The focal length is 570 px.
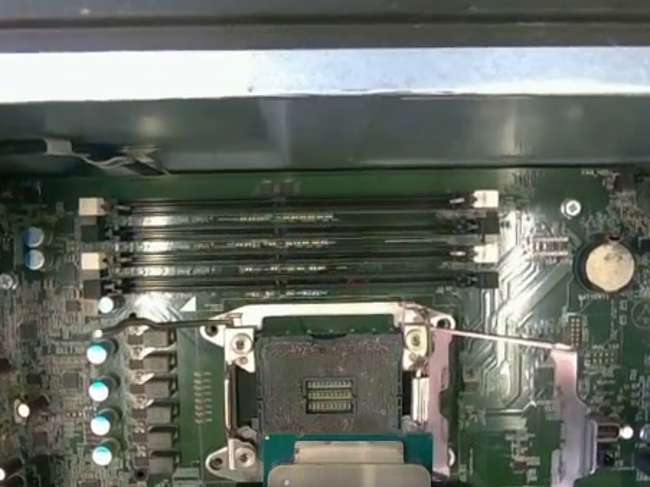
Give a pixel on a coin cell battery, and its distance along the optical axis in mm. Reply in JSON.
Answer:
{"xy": [607, 268], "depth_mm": 231}

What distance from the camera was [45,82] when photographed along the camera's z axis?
0.265ft

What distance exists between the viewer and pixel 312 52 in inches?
3.24

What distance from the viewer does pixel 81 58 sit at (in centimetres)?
8.1

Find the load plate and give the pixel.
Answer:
(571, 409)

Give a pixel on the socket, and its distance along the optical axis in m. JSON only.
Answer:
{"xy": [329, 394], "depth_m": 0.230}

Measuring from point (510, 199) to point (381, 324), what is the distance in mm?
73

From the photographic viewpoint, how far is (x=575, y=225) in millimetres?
237

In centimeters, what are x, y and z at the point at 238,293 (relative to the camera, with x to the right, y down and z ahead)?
(-3.5, 2.0, 23.0)

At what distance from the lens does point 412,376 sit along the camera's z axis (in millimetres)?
228

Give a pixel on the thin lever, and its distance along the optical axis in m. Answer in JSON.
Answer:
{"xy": [503, 339], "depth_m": 0.230}

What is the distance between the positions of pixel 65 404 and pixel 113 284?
5.8 cm

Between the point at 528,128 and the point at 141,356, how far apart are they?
16.7 cm

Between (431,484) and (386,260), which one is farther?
(386,260)

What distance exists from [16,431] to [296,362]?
0.395 feet

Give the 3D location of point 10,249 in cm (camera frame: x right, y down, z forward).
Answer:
(-12.8, 0.3, 22.9)

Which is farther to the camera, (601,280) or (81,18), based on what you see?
(601,280)

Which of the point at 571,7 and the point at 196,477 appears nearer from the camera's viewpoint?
the point at 571,7

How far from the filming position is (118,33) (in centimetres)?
8.1

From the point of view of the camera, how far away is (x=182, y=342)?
230 mm

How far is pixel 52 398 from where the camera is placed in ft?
0.751
